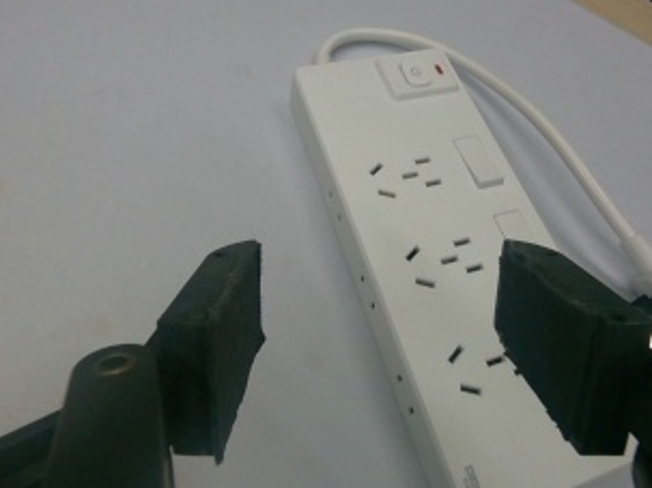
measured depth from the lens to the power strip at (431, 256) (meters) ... 0.194
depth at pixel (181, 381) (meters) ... 0.071
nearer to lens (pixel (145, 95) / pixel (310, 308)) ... pixel (310, 308)
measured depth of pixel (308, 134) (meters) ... 0.230
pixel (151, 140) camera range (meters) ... 0.234
